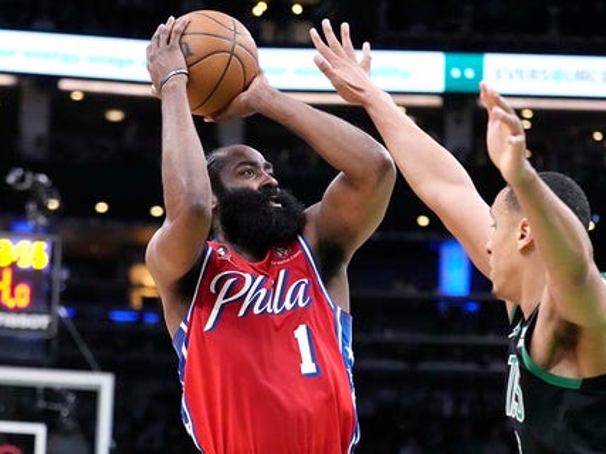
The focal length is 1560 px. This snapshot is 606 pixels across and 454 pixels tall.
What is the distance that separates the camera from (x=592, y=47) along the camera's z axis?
25.9m

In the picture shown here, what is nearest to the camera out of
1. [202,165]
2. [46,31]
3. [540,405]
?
[540,405]

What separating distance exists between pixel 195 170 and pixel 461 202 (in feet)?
2.76

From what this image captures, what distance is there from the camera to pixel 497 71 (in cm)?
2558

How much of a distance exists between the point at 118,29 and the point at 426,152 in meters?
21.6

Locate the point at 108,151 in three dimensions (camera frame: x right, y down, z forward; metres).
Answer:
(-3.30, -1.29, 26.49)

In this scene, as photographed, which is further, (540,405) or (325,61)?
(325,61)

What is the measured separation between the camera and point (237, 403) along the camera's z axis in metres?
4.69

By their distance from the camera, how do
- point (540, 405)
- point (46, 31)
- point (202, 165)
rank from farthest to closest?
point (46, 31)
point (202, 165)
point (540, 405)

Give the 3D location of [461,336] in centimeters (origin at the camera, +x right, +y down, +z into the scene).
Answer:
(266, 184, 2624)

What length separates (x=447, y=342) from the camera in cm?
2610

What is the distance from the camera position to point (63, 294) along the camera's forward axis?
26.7 meters

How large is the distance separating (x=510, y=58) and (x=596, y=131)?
419cm

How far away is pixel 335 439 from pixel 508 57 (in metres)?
21.4

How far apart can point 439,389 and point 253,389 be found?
21375 mm

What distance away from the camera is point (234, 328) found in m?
4.77

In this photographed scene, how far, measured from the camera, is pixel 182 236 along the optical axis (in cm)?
463

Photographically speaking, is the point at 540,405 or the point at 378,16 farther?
the point at 378,16

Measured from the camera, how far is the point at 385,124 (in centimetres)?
492

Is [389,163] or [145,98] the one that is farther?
[145,98]

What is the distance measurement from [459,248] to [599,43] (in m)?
4.81

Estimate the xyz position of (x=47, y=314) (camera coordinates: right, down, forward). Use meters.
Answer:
(-2.58, 0.88, 15.74)

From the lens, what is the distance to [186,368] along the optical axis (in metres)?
4.85
